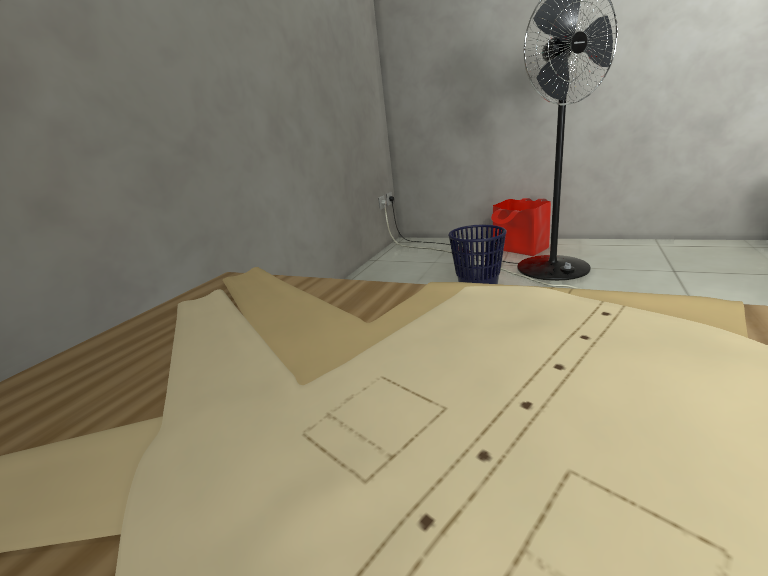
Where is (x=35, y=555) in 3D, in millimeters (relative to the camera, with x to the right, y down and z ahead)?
(-323, 248, 350)

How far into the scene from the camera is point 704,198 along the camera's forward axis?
6.787ft

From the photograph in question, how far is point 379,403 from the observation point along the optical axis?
46.9 cm

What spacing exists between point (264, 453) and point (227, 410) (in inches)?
4.28

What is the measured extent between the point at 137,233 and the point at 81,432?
2.663ft

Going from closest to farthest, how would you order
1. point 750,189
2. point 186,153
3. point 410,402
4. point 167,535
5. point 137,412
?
point 167,535
point 410,402
point 137,412
point 186,153
point 750,189

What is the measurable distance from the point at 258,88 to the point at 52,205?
2.981 feet

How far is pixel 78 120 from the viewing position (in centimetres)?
99.2

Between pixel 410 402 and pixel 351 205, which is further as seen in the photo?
pixel 351 205

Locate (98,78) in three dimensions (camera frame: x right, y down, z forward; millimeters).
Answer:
(-775, -569, 1027)

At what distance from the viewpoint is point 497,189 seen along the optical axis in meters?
2.497

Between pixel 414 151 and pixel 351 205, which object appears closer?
pixel 351 205

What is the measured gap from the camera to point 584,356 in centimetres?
50.6

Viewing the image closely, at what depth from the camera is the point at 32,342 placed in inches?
36.80

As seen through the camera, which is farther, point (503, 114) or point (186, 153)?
point (503, 114)

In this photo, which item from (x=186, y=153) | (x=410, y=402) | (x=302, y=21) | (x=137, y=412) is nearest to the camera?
(x=410, y=402)

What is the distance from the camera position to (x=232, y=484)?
38.8 centimetres

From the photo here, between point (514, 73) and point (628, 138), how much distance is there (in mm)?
737

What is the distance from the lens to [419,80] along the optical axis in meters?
2.428

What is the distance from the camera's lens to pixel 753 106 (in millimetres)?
1848

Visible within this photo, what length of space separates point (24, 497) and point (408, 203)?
259.8 centimetres

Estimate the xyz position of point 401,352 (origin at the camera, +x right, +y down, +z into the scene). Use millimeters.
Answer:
(26, 98, 572)

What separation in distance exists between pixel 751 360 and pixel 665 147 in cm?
209.4
